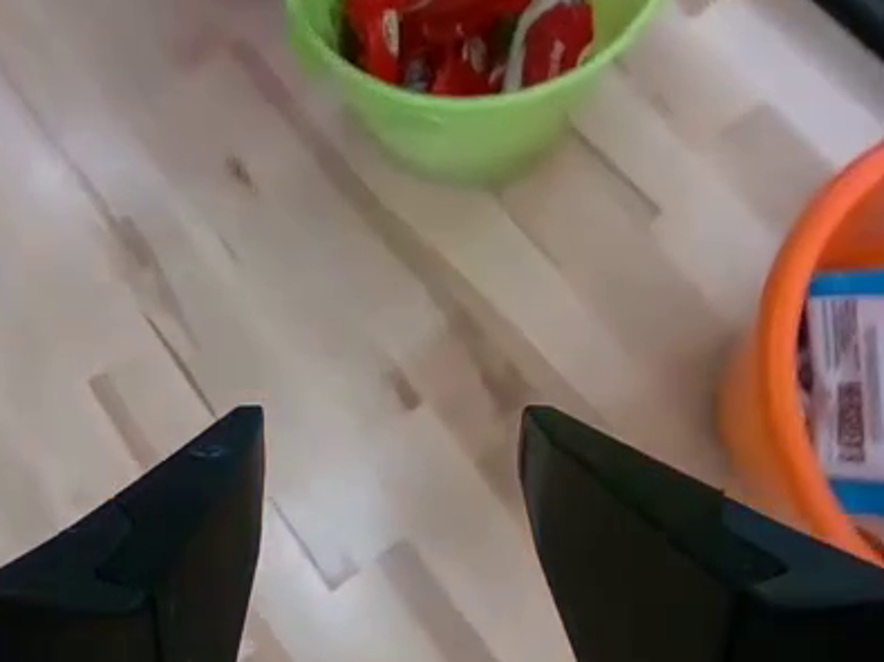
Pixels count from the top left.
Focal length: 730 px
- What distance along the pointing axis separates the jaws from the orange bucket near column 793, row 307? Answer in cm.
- 9.6 centimeters
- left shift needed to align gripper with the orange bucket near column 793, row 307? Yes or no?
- No
